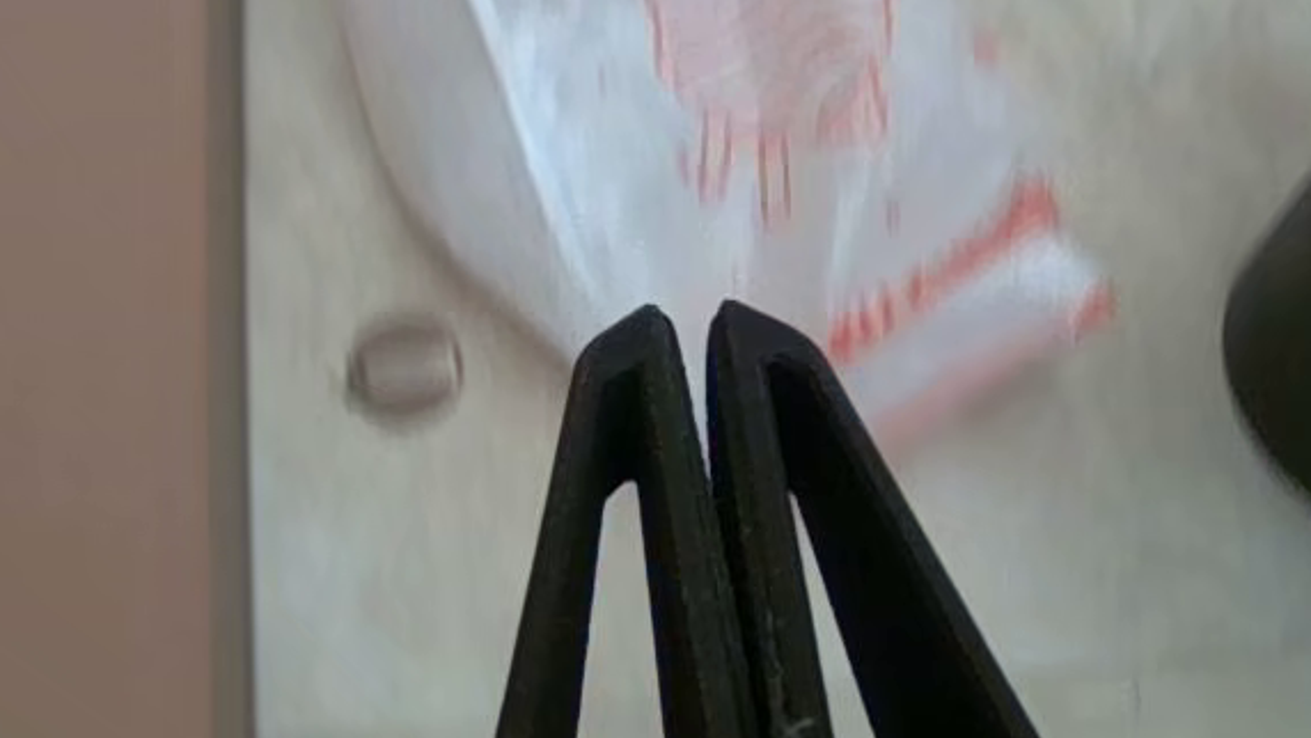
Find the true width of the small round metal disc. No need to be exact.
My estimate is 62mm.
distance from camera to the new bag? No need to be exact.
It's about 717mm away.
